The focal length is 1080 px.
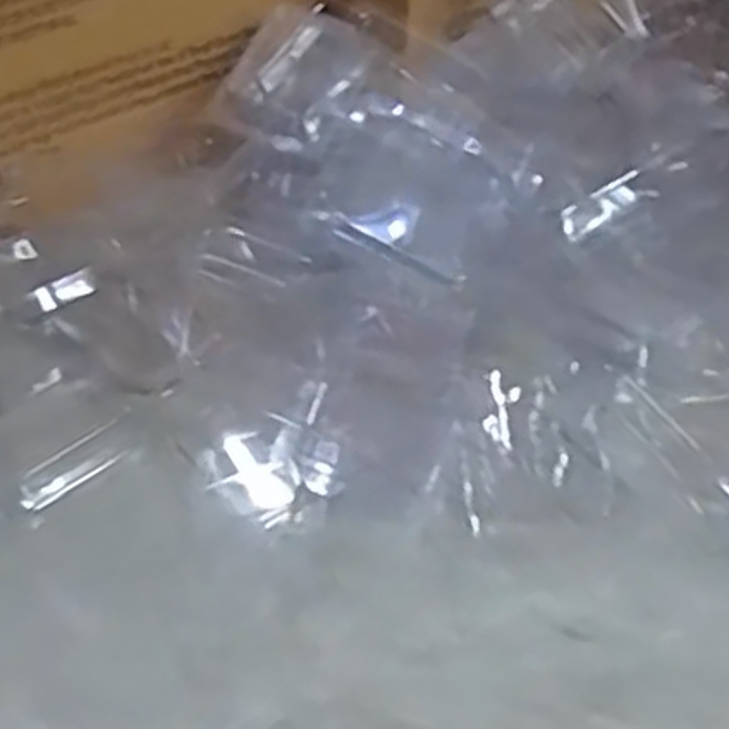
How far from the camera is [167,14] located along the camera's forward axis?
1.917ft

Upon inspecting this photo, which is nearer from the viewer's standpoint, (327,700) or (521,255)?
(327,700)

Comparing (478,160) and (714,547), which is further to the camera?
(478,160)

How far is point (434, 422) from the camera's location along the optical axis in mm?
502

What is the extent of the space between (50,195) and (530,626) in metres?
0.35

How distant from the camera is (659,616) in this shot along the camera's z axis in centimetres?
45.5

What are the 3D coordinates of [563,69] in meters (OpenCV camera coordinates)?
(0.119, -0.177, 0.646)

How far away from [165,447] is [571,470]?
0.18 m

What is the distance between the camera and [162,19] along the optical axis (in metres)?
0.58

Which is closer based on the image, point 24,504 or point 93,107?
point 24,504

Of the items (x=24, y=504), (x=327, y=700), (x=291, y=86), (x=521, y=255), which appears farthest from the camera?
(x=291, y=86)

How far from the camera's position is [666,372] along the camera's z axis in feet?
1.75

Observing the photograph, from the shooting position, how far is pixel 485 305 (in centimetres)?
53.3

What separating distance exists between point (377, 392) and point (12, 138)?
0.801 feet

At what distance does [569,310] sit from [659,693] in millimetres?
181

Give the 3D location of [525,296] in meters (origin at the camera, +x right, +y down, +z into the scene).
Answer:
(0.077, -0.035, 0.542)

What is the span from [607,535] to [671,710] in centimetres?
7.4

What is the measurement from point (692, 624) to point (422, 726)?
11.6cm

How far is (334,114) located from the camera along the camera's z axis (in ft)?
1.96

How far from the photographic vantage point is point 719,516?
48.8 cm

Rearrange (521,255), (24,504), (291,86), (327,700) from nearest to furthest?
(327,700)
(24,504)
(521,255)
(291,86)

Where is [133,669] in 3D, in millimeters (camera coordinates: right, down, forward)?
(-88, 113, 419)

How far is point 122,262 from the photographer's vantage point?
1.876 ft
